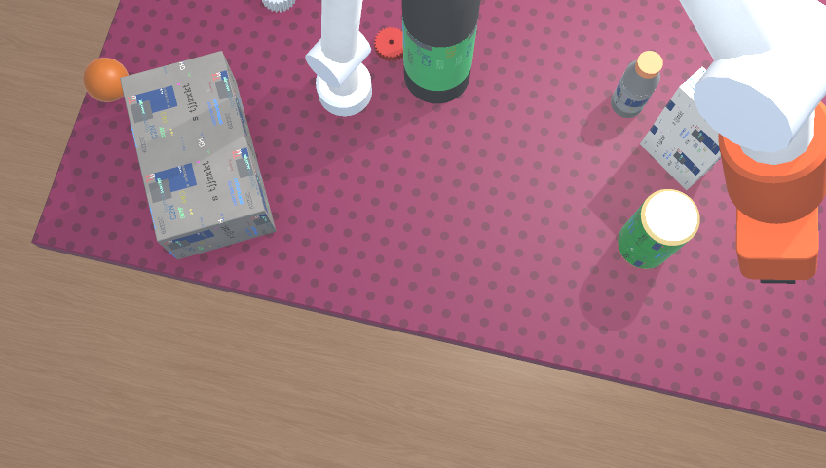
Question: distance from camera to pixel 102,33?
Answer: 2159 millimetres

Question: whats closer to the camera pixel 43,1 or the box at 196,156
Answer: The box at 196,156

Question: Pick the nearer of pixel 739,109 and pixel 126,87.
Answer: Pixel 739,109

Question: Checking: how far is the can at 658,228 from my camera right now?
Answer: 954 millimetres

